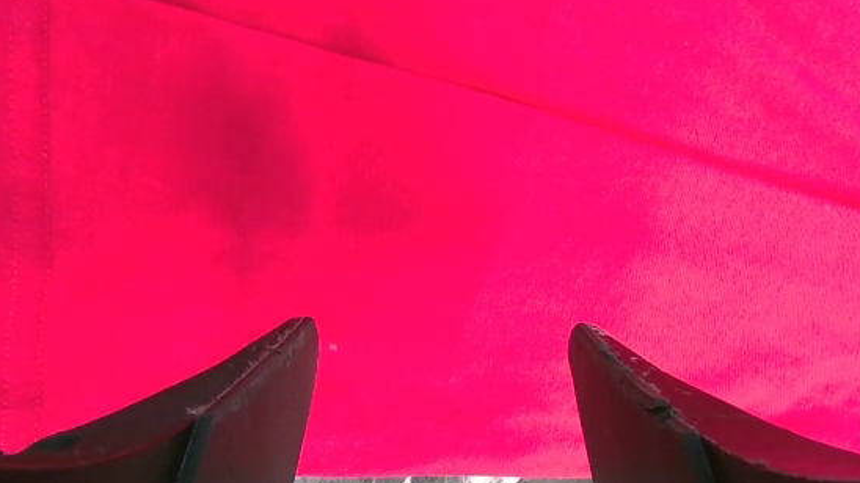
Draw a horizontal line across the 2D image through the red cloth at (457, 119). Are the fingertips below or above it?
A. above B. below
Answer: B. below
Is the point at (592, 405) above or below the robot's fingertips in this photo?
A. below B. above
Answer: A. below
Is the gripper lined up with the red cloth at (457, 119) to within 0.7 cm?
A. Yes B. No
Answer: B. No
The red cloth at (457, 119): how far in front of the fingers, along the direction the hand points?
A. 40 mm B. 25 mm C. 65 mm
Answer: C. 65 mm
